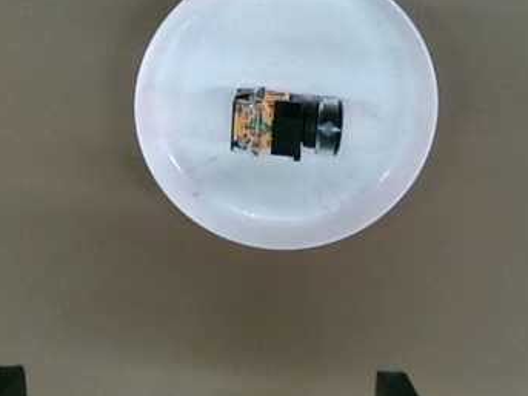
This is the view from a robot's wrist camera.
**How far in front of the end effector tip, along its axis, is the plate at column 211, row 204 (centimetres)?**
24.0 cm

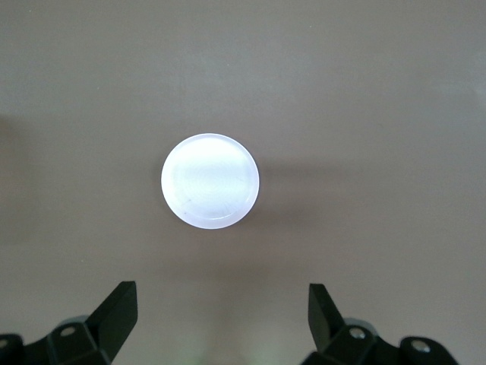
**How far in front of the end effector tip, along its axis, is the white plate at column 210, row 179 (centimetres)?**
41.0 cm

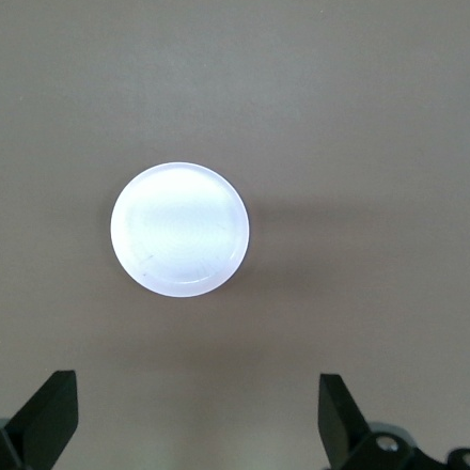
**How far in front of the end effector tip, along its axis, is the pink plate at column 181, row 228 (centimetres)?**
40.8 cm

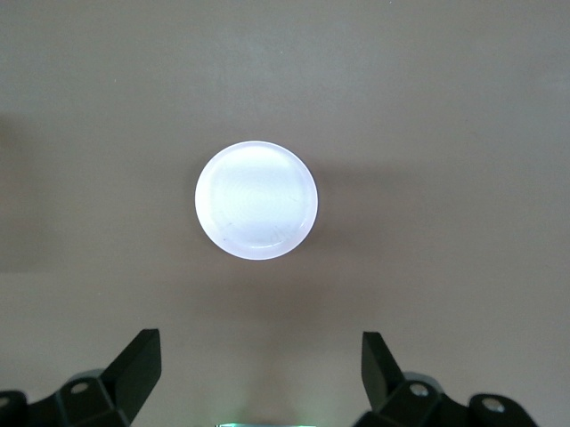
**How far in front of the end effector tip, along its axis, is the pink plate at column 256, row 200 (centimetres)?**
37.6 cm

